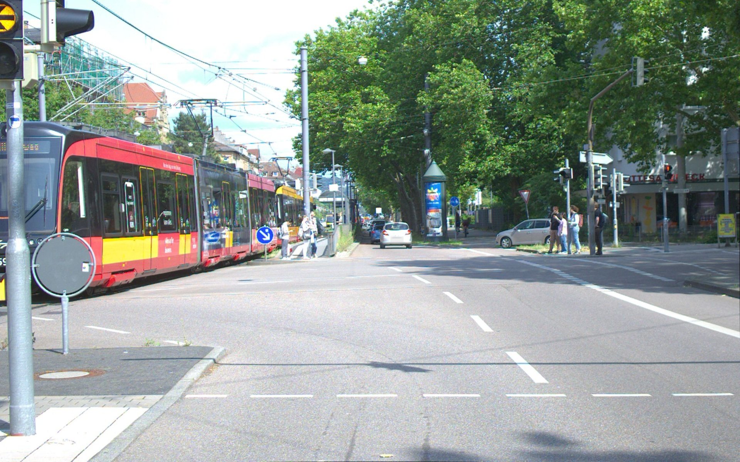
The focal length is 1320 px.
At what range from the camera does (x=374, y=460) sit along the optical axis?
812 cm

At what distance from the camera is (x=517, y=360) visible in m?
13.8

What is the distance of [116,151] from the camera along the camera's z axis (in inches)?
1047

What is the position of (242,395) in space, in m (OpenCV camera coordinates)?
(-1.04, 1.40, 10.99)

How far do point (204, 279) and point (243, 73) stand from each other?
1828 cm

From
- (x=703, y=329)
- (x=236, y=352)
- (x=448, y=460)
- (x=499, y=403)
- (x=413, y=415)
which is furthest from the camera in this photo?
(x=703, y=329)

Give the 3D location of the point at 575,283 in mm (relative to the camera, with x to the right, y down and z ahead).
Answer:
(4564, 1242, 29031)

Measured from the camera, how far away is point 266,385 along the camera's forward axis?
38.0 feet

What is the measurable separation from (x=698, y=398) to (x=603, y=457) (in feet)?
9.55

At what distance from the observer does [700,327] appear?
18.2 m

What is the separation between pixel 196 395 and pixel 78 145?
1456 centimetres

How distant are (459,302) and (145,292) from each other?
24.0ft

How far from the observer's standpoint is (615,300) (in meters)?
24.0

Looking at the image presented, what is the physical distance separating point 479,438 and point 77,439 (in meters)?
2.70

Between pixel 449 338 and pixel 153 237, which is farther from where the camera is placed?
pixel 153 237

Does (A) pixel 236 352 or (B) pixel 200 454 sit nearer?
(B) pixel 200 454

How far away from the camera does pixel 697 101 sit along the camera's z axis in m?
67.9

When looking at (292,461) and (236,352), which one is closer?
(292,461)

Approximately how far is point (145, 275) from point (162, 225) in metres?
1.75

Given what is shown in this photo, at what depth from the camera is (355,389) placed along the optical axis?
1136 centimetres

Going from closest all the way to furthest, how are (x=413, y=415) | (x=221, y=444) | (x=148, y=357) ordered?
(x=221, y=444) < (x=413, y=415) < (x=148, y=357)

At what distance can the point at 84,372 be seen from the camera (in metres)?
12.5

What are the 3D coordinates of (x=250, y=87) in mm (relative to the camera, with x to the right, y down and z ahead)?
(-4471, -5282, 50485)
